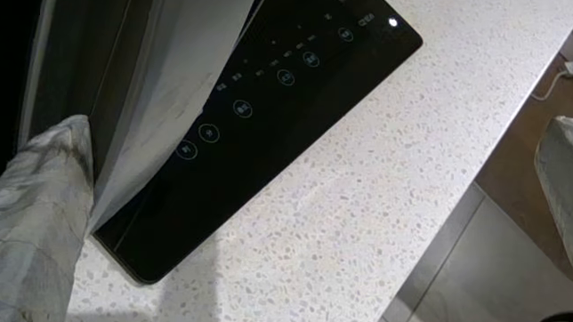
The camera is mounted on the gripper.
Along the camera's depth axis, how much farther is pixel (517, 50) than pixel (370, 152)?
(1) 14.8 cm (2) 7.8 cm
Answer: 1
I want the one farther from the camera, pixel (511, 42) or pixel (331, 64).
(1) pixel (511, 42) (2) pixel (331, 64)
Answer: 1
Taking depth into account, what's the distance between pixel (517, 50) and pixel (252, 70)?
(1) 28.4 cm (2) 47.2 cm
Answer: 1
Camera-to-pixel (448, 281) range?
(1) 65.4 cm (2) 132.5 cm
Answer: 2
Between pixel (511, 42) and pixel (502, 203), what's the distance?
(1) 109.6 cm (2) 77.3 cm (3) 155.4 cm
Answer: 1
